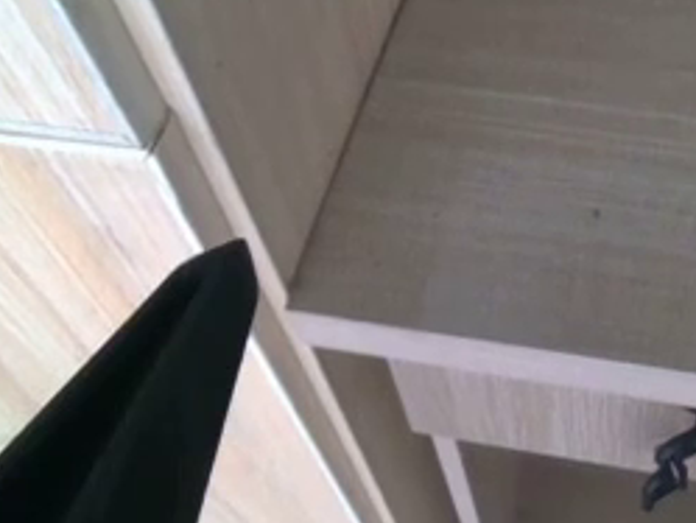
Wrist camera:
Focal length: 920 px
**Question:** what is distance of the point at 434,373 to the camera
[centimetres] Roughly is fine. Reply in plain English.
**Answer:** The point at 434,373 sits about 40 centimetres away.

**Question:** Camera-to-point at 4,99 range? [centimetres] Roughly is fine. Reply in plain English.
**Answer:** The point at 4,99 sits about 27 centimetres away.

**Question:** Please tell me the depth of the point at 65,222 as seen from the camera. [centimetres] Roughly is fine. Reply in plain English.
**Answer:** Roughly 32 centimetres.

**Question:** Of the point at 459,317 and the point at 515,113, which is a longer way from the camera? Reply in plain English.
**Answer:** The point at 515,113 is more distant.

